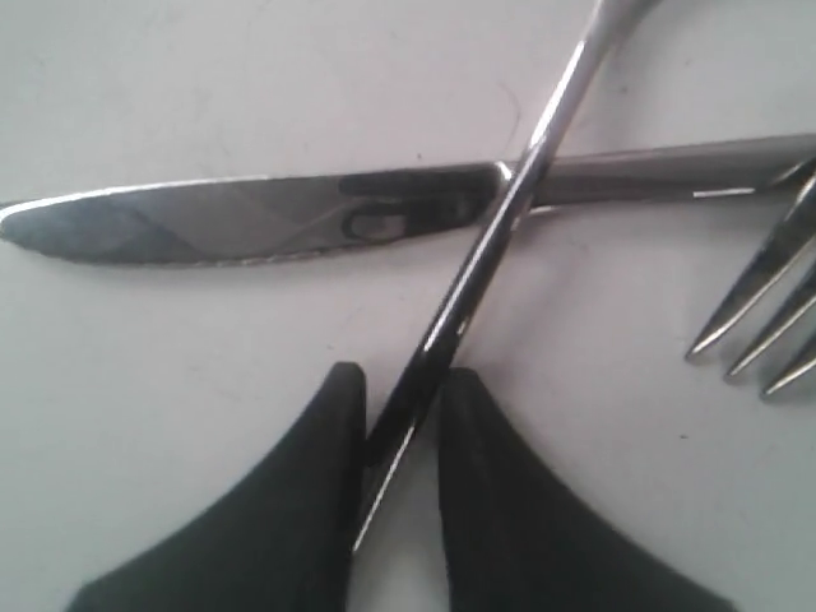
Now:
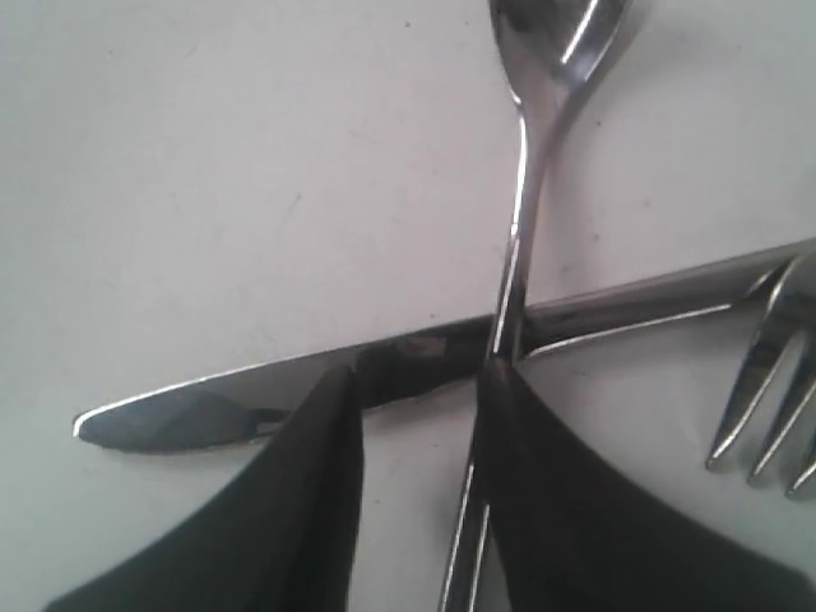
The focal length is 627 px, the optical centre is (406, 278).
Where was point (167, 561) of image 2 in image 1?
on the gripper
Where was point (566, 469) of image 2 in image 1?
on the gripper
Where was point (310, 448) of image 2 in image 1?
on the gripper
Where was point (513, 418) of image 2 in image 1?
on the gripper
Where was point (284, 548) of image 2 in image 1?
on the gripper
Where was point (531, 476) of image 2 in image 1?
on the gripper
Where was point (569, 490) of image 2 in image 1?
on the gripper
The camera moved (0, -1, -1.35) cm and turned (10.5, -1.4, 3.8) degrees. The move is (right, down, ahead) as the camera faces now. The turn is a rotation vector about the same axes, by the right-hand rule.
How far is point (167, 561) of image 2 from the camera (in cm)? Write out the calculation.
Match in image 1: it moves with the camera, so can't triangulate
Estimated depth ≈ 6.6 cm
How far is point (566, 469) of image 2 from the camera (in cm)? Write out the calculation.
Match in image 1: it moves with the camera, so can't triangulate
Estimated depth ≈ 8.5 cm
